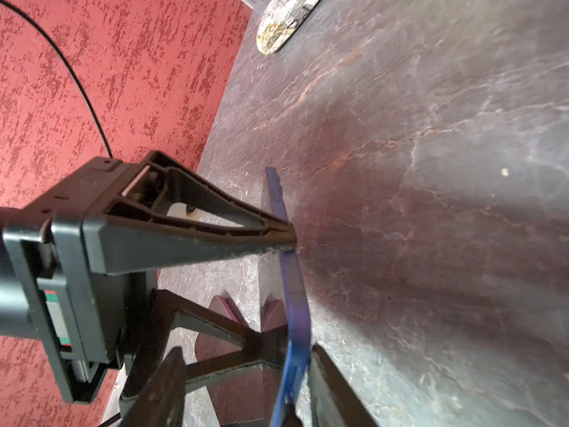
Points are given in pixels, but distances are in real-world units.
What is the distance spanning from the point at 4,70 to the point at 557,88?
658mm

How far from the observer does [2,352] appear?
17.48 inches

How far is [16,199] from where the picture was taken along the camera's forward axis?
0.417m

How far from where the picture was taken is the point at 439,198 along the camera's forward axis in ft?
0.539

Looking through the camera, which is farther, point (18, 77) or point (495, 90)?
point (18, 77)

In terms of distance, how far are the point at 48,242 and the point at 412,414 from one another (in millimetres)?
172

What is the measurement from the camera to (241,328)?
6.44 inches

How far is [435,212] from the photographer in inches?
6.43

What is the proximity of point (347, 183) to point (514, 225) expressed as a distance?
9.9 centimetres

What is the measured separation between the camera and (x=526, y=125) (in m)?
0.145

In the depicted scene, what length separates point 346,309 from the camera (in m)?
0.186

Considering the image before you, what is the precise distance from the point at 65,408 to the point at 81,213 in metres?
0.728

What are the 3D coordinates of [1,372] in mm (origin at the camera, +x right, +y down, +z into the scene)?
(-551, 290, 448)

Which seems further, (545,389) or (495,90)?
(495,90)

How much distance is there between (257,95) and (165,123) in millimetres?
254

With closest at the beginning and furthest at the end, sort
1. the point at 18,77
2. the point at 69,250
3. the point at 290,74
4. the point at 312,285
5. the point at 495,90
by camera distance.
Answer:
the point at 69,250 → the point at 495,90 → the point at 312,285 → the point at 290,74 → the point at 18,77

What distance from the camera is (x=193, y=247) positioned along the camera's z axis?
9.5 centimetres

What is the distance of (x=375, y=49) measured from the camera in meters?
0.237

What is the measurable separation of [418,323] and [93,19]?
0.634 metres

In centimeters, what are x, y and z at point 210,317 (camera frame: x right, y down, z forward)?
(-4.8, 6.1, 16.6)

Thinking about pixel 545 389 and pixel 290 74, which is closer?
pixel 545 389

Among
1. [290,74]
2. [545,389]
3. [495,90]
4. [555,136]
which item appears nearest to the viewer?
[545,389]

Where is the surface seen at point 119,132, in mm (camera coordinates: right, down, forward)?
(-331, -152, 495)
